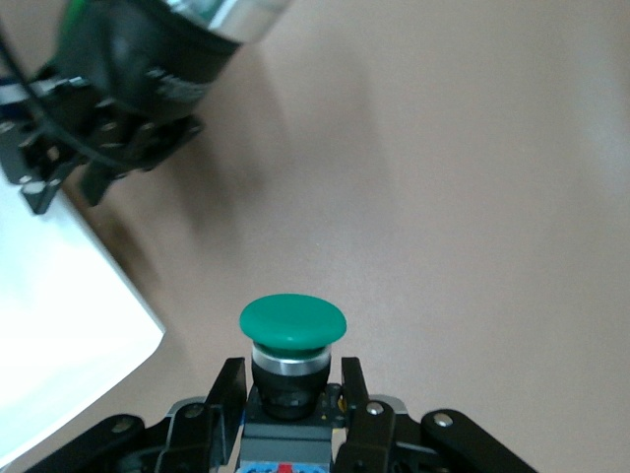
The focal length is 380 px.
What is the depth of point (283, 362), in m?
0.128
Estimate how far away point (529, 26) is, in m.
0.369
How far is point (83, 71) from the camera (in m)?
0.189
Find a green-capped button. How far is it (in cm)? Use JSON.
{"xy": [279, 320], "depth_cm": 13.2}
